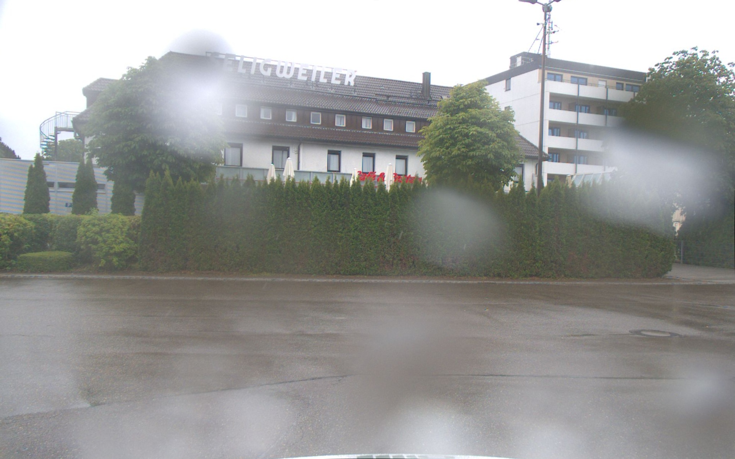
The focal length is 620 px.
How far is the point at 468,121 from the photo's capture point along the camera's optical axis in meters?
22.4

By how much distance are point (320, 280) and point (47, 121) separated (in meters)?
30.4

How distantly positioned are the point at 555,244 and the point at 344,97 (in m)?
29.2

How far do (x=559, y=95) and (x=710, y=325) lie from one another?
207ft

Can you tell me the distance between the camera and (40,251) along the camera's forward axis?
21728 mm

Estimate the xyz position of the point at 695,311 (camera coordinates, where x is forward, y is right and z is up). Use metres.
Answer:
(12.88, 6.72, -1.70)

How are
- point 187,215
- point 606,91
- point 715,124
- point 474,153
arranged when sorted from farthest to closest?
point 606,91, point 715,124, point 474,153, point 187,215

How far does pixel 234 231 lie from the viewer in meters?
19.5

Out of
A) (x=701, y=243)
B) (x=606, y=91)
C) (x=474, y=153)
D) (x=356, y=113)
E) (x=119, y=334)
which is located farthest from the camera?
(x=606, y=91)

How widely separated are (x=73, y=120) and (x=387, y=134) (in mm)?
20631

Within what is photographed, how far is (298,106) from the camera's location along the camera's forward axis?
139 feet

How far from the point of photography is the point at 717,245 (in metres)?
25.0

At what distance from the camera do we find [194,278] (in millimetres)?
18181

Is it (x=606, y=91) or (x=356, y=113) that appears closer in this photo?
(x=356, y=113)

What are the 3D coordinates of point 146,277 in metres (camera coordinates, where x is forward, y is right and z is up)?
(18.93, -6.97, -1.51)

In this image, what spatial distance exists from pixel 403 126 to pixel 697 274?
27.1m

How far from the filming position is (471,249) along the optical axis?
65.0 feet

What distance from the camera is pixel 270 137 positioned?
40901 mm

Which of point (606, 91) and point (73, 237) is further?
point (606, 91)

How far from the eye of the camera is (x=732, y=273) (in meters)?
22.0

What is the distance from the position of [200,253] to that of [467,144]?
9.82 m

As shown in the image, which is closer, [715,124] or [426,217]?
[426,217]

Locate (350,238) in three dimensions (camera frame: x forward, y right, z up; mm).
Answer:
(19598, -742, -384)
